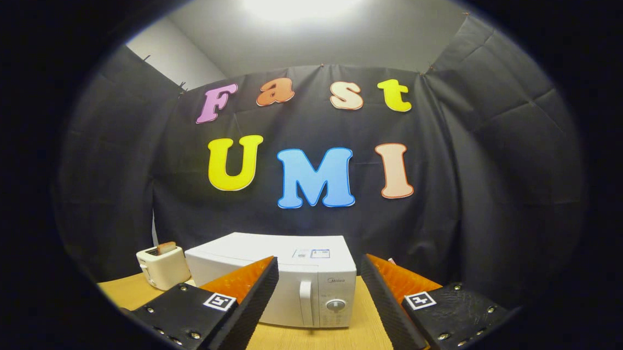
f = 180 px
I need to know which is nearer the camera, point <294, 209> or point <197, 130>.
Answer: point <294, 209>
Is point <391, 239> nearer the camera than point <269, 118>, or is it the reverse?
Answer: point <391, 239>
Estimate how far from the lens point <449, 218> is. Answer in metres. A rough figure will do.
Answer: ~0.56 m
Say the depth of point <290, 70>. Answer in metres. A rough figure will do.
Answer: ~0.98 m
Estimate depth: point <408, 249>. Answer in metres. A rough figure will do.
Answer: ~0.66 m
